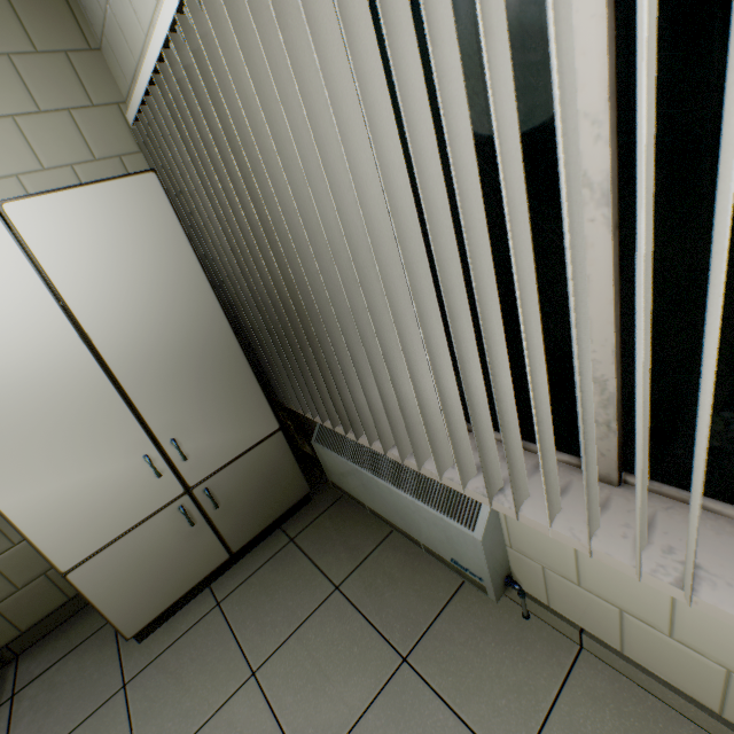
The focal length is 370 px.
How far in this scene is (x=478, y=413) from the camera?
1.08 meters

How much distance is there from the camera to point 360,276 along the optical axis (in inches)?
43.6

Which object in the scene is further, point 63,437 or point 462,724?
point 63,437

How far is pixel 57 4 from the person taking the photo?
1.88 meters

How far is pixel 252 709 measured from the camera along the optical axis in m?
1.55

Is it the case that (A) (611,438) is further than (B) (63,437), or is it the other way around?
(B) (63,437)

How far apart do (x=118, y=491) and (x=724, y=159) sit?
2.27 metres

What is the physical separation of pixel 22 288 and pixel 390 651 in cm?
214

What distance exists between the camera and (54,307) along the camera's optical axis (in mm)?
1530

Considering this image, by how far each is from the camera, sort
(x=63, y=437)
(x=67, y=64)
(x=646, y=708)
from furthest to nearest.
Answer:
(x=67, y=64)
(x=63, y=437)
(x=646, y=708)

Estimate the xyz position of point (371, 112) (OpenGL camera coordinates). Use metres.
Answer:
(0.01, 0.56, -0.81)

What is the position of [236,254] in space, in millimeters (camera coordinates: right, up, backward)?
(-610, 529, -1719)

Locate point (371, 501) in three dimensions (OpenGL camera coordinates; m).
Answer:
(0.02, -0.73, -2.00)

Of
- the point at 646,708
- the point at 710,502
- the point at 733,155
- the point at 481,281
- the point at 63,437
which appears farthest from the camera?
the point at 63,437

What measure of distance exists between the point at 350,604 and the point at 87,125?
291 centimetres

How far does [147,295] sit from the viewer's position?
1.73 metres

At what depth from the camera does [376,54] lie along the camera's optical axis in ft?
2.64

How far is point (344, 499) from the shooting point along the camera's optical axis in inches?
97.5

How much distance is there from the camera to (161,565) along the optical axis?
1.95 metres

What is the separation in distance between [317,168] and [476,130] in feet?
1.47

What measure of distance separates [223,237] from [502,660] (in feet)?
7.15

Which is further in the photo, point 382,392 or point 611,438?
point 382,392

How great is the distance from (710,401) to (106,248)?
6.75 ft
